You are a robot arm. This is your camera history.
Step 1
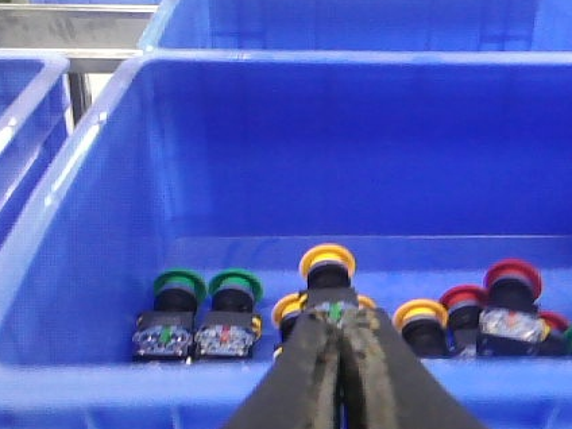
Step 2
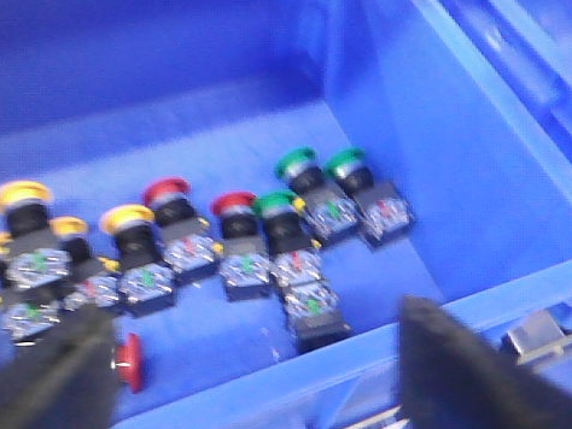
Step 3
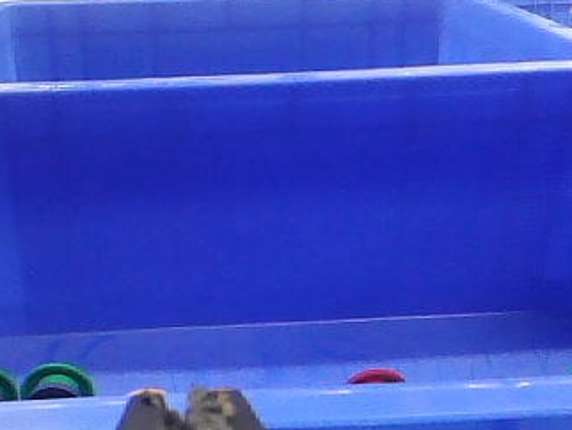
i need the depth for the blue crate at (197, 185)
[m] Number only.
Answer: 0.512
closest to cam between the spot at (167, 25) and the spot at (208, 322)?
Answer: spot at (208, 322)
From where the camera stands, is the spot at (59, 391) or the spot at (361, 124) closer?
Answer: spot at (59, 391)
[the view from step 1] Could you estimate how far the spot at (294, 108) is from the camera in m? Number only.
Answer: 0.505
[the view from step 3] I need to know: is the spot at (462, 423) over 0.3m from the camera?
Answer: no
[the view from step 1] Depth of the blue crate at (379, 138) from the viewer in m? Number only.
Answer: 0.517
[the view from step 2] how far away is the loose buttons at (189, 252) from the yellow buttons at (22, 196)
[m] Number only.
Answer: 0.119
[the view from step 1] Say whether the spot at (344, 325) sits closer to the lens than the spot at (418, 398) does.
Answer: no
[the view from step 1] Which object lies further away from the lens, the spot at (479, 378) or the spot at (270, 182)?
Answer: spot at (270, 182)
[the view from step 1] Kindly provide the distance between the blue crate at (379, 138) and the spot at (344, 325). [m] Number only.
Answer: 0.405
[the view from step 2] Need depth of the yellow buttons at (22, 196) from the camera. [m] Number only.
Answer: 0.390
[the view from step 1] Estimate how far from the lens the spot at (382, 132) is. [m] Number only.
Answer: 0.514
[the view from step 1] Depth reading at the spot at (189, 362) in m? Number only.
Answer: 0.419
